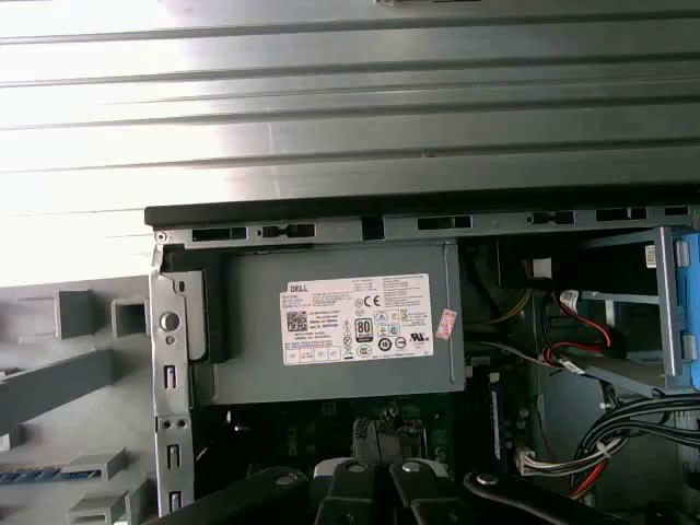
Given the surface at (x=568, y=214) and the surface at (x=672, y=133), return the one closer to the camera. Answer in JSON. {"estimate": "surface at (x=568, y=214)"}
How far does the camera sit from the surface at (x=66, y=130) (mm)? Answer in JSON. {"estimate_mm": 381}
How far off is the surface at (x=123, y=258) from whoever took this picture (mm)? Answer in JSON. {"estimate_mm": 378}
In three-dimensional space, how far apart are the surface at (x=66, y=130) and the surface at (x=569, y=119) (mm)? Answer in JSON. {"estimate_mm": 451}
What is the distance between the surface at (x=568, y=214) and the surface at (x=101, y=151), measured point to point (mm)? Answer in JSON. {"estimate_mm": 376}
